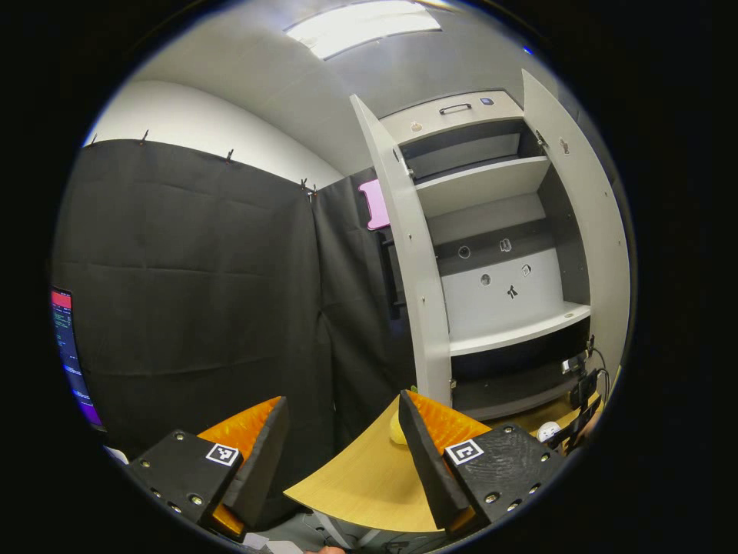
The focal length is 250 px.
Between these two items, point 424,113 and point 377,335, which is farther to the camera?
point 377,335

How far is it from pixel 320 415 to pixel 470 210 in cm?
125.9

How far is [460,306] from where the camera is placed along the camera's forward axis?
2.279ft

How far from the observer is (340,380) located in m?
1.028

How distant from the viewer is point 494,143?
1.885 ft

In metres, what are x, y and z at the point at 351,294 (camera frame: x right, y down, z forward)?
(-0.074, 0.085, 1.053)

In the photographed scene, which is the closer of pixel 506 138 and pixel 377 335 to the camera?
pixel 506 138

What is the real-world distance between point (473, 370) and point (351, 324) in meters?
0.560

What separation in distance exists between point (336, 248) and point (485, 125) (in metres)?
0.867

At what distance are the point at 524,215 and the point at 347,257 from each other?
758 mm

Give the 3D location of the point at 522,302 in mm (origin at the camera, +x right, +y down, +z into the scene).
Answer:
(446, 80, 607)

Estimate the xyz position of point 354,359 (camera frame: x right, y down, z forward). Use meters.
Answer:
(-0.058, 0.403, 1.000)

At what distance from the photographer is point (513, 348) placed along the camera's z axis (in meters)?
0.608

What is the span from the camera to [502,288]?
2.087 feet

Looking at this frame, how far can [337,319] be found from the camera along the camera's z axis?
1.082 metres

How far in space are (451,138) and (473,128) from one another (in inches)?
3.20

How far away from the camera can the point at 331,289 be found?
112.8 cm

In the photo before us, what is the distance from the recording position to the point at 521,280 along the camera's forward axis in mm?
609

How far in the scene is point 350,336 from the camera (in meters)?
1.026

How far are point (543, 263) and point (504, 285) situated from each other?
0.472 feet

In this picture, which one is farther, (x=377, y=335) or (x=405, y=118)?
(x=377, y=335)
